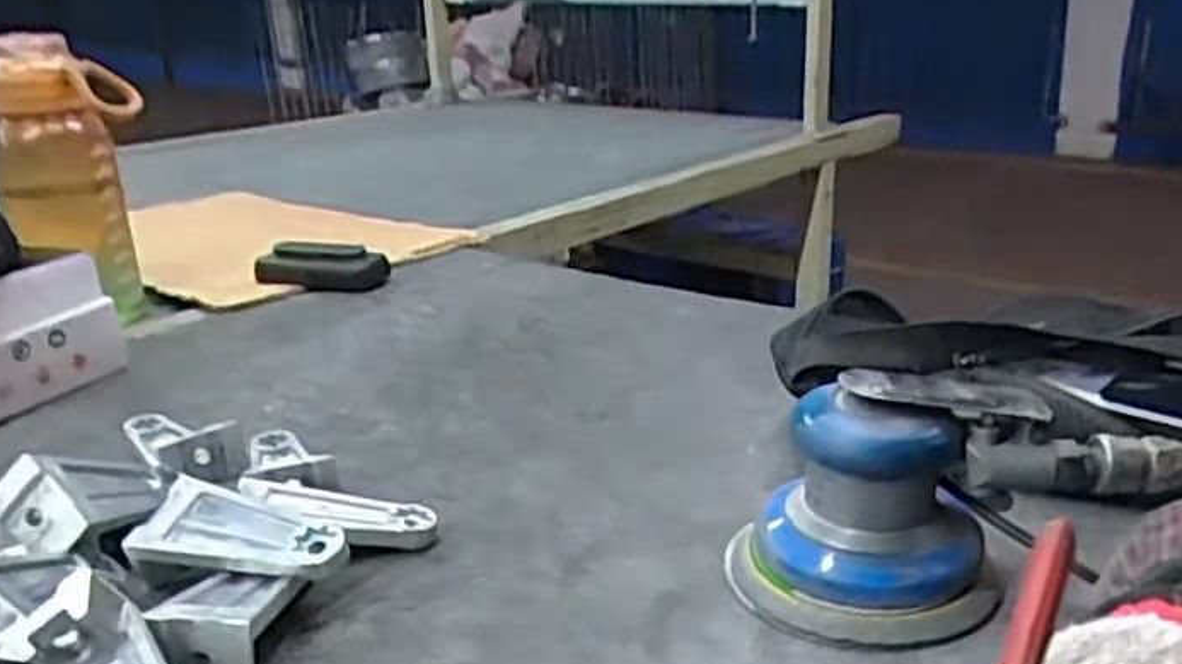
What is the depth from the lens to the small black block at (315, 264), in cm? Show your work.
Edge pixels: (253, 264), (391, 271)
True span across the line of sight ≈ 11.7 cm
Span in the image = sqrt((391 - 253)^2 + (271 - 264)^2) = 138 px
Focal length ≈ 1050 px
Depth = focal length * true span / span in the image = 1050 * 11.7 / 138 = 89.0 cm
